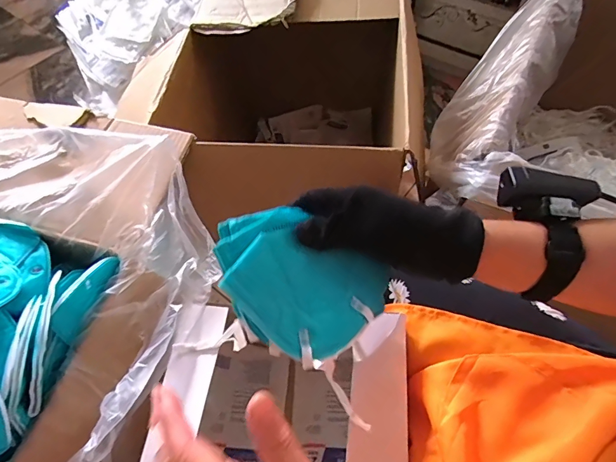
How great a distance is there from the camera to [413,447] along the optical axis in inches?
15.47

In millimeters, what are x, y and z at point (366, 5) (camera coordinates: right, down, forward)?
(111, -427, 724)

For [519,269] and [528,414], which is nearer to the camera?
[519,269]

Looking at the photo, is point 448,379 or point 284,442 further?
point 448,379

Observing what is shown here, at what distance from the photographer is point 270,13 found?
71.1 cm

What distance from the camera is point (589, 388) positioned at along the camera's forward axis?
0.36 meters

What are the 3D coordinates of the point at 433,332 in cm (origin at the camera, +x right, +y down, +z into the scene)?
(14.1, 11.5, 43.1)

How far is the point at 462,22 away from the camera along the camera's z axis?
120.8 centimetres

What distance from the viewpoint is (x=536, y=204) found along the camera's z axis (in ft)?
1.01

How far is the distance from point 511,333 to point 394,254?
0.631ft

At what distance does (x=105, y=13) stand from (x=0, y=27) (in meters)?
1.07

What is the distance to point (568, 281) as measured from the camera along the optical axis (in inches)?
11.84

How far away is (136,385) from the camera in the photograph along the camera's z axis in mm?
381

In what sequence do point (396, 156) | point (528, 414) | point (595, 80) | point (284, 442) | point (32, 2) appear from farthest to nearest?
point (32, 2), point (595, 80), point (396, 156), point (528, 414), point (284, 442)

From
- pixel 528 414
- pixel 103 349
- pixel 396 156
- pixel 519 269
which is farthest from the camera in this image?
pixel 396 156

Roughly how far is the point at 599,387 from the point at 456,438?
144mm

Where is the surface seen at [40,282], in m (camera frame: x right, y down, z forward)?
(-0.331, 0.063, 0.475)

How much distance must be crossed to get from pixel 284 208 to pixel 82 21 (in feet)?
3.96

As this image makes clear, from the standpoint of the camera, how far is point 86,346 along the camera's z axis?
42.0 centimetres

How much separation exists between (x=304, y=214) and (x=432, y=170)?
1.369 feet

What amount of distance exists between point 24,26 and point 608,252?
7.276ft

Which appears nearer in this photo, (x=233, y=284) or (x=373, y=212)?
(x=233, y=284)

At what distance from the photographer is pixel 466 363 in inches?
15.60
